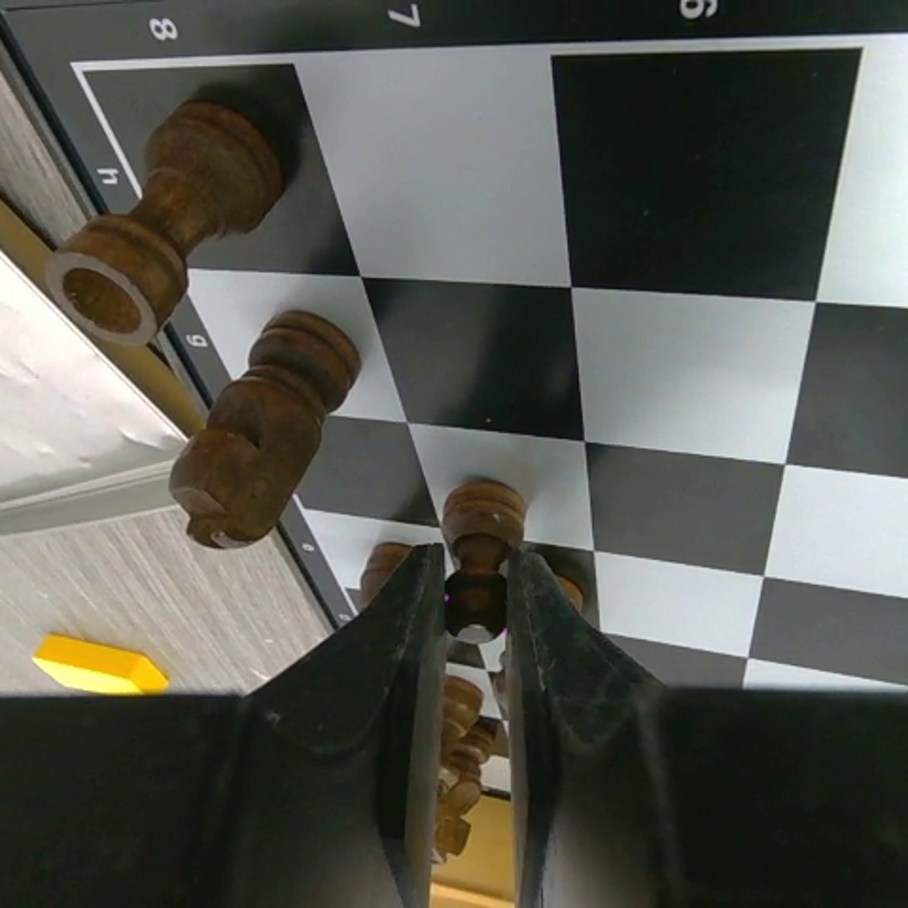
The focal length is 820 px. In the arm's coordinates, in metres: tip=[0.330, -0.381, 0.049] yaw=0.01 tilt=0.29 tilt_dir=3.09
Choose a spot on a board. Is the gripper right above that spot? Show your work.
Board: at (801, 279)
Going straight down, the gripper lands at: (487, 506)
Error right in the image ≈ 0.041 m
Error up in the image ≈ 0.064 m
Image right, in the arm's axes = (cos(yaw), sin(yaw)) = (cos(0.01), sin(0.01)) = (1.000, 0.010)
Image up, in the arm's axes = (-sin(yaw), cos(yaw)) = (-0.010, 1.000)
Move = error right × image right + error up × image up = 0.041 × (1.000, 0.010) + 0.064 × (-0.010, 1.000) = (0.040, 0.064) m
Goal = tip + move = (0.330, -0.381) + (0.040, 0.064) = (0.370, -0.317) m
Distance to move = √(0.040² + 0.064²) = 0.075 m
Lined up (within 0.02 m)? 0.075 ≥ 0.02, so no
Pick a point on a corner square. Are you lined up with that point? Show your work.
Corner square: at (700, 165)
Going straight down, the gripper lands at: (487, 506)
Error right in the image ≈ 0.026 m
Error up in the image ≈ 0.077 m
Image right, in the arm's axes = (cos(yaw), sin(yaw)) = (cos(0.01), sin(0.01)) = (1.000, 0.010)
Image up, in the arm's axes = (-sin(yaw), cos(yaw)) = (-0.010, 1.000)
Move = error right × image right + error up × image up = 0.026 × (1.000, 0.010) + 0.077 × (-0.010, 1.000) = (0.025, 0.077) m
Goal = tip + move = (0.330, -0.381) + (0.025, 0.077) = (0.355, -0.304) m
Distance to move = √(0.025² + 0.077²) = 0.081 m
Lined up (within 0.02 m)? 0.081 ≥ 0.02, so no
